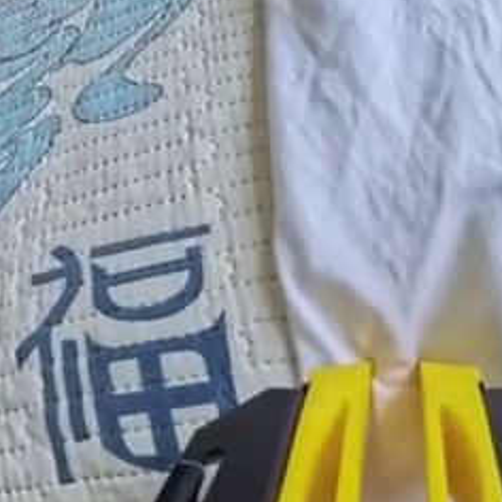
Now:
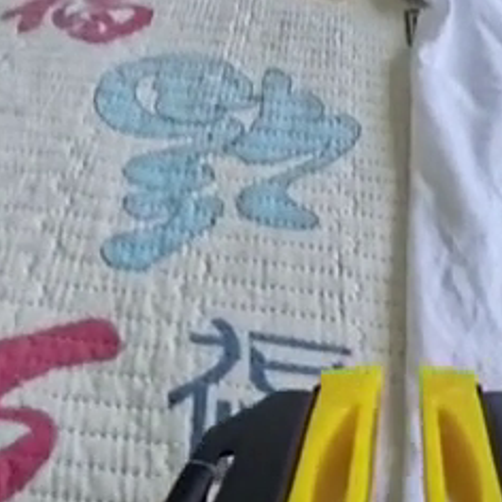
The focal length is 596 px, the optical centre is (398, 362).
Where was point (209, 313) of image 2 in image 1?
[50, 245]
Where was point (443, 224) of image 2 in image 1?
[305, 28]
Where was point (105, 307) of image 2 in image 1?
out of view
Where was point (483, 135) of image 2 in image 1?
out of view
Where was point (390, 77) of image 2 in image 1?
out of view
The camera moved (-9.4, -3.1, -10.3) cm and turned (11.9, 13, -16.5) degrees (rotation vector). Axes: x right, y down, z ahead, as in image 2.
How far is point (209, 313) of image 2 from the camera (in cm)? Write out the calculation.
Same point in image 1: (50, 245)
Lens distortion: too large to triangulate
Depth by eye ≈ 32.0 cm
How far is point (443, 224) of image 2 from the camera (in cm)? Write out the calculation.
Same point in image 1: (305, 28)
Lens distortion: too large to triangulate
Depth by eye ≈ 37.4 cm
